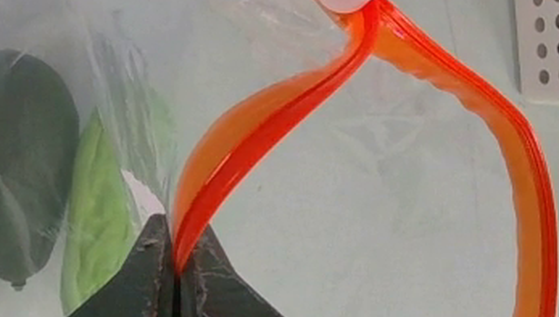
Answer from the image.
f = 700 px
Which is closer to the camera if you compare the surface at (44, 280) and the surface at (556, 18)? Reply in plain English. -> The surface at (44, 280) is the nearer one.
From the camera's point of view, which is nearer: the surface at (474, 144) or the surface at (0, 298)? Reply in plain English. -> It looks like the surface at (0, 298) is nearer.
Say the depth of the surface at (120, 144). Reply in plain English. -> Close to 13.6 inches.
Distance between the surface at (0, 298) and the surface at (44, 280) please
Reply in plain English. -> It comes to 0.9 inches.
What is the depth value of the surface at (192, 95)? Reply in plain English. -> The depth is 14.1 inches.
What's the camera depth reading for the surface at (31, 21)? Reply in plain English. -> Estimated at 12.7 inches.
